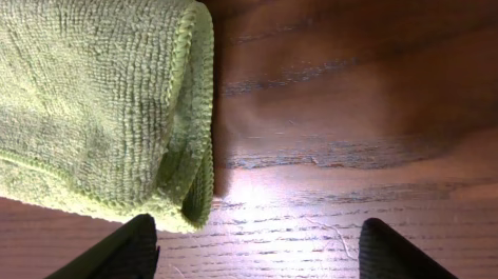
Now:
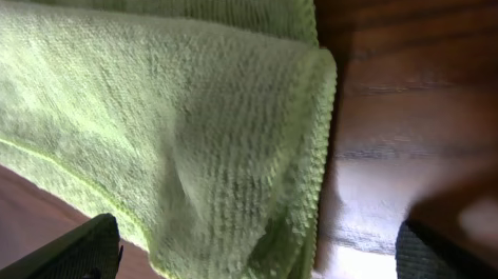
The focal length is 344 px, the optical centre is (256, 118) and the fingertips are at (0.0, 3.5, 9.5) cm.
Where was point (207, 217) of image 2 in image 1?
[119, 133]
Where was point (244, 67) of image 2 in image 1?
[140, 15]
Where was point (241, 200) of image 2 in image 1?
[145, 115]
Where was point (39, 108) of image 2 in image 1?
out of view
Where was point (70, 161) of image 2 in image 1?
out of view
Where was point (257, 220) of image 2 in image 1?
[160, 134]
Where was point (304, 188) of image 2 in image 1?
[198, 122]
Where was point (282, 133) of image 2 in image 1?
[172, 59]
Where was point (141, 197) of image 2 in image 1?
[56, 147]
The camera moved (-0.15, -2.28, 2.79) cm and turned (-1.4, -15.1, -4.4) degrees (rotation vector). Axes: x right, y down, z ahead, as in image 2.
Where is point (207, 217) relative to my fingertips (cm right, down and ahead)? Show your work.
In image 1: (119, 133)
Lens distortion: small
Without the rotation = (119, 133) rotated by (1.4, 15.1, 4.4) degrees = (216, 117)
Parallax in y = 117 - 217 = -100 px
Pixels from centre = 117 - 118 = -1 px
Depth = (focal length * move down - pixels from centre * move ahead) / parallax = (344 * (-2.28) - (-1) * 2.79) / (-100) = (-784.32 - (-2.79)) / (-100) = -781.53 / (-100) = 7.8 cm
Right of the camera = (x - centre x) * depth / focal length = (207 - 256) * 7.8 / 344 = -1.1 cm
Down from the camera = (y - centre y) * depth / focal length = (217 - 118) * 7.8 / 344 = 2.2 cm
Offset = (right, down, depth) - fingertips = (-1.1, 2.2, 7.8) - (0.0, 3.5, 9.5) = (-1.1, -1.3, -1.7) cm
Would closing now pinch that exact spot? no
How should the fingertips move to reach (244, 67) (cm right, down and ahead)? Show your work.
In image 1: (140, 15)
Lens distortion: small
Without the rotation = (140, 15) rotated by (1.4, 15.1, 4.4) degrees = (242, 6)
Parallax in y = 6 - 67 = -61 px
Pixels from centre = 6 - 118 = -112 px
Depth = (focal length * move down - pixels from centre * move ahead) / parallax = (344 * (-2.28) - (-112) * 2.79) / (-61) = (-784.32 - (-312.48)) / (-61) = -471.84 / (-61) = 7.7 cm
Right of the camera = (x - centre x) * depth / focal length = (244 - 256) * 7.7 / 344 = -0.3 cm
Down from the camera = (y - centre y) * depth / focal length = (67 - 118) * 7.7 / 344 = -1.1 cm
Offset = (right, down, depth) - fingertips = (-0.3, -1.1, 7.7) - (0.0, 3.5, 9.5) = (-0.3, -4.6, -1.8) cm
Would closing now pinch that exact spot? no
